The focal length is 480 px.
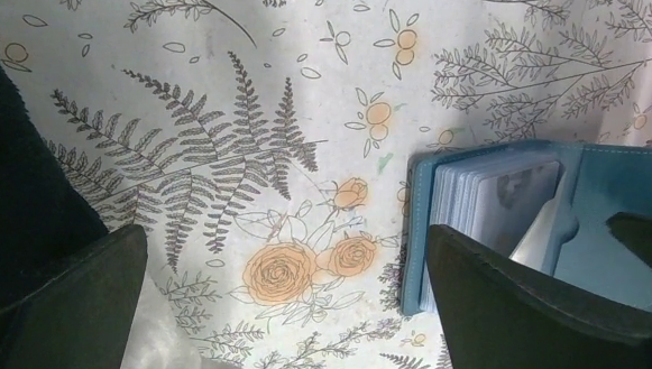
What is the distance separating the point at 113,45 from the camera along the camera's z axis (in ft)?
0.597

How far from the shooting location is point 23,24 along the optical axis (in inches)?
6.62

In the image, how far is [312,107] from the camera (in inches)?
8.73

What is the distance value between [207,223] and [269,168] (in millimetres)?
41

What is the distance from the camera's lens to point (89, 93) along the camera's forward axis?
187mm

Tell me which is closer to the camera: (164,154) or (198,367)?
(198,367)

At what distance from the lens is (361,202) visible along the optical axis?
0.839 ft

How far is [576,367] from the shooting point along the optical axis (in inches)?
2.97

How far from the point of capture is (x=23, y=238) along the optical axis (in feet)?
0.366

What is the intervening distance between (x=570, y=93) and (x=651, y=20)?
0.056 metres

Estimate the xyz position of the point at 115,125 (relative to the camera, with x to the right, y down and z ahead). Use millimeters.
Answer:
(-89, -25, 196)

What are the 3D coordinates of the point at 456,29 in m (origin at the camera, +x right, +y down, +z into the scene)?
(0.061, -0.073, 0.229)

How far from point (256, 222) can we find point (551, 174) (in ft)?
0.522

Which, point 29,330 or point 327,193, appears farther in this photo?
point 327,193

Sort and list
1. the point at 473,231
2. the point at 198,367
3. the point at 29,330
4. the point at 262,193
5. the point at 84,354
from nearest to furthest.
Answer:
the point at 29,330 → the point at 84,354 → the point at 198,367 → the point at 262,193 → the point at 473,231

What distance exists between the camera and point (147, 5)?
180 millimetres

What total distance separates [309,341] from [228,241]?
3.53 inches

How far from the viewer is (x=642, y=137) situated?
0.996 ft

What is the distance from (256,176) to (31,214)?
0.400 feet

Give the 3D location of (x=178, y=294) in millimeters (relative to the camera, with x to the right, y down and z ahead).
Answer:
(-75, 56, 244)

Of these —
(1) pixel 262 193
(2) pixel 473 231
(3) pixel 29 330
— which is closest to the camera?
(3) pixel 29 330

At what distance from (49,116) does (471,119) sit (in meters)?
0.199

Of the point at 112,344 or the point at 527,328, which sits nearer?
the point at 527,328
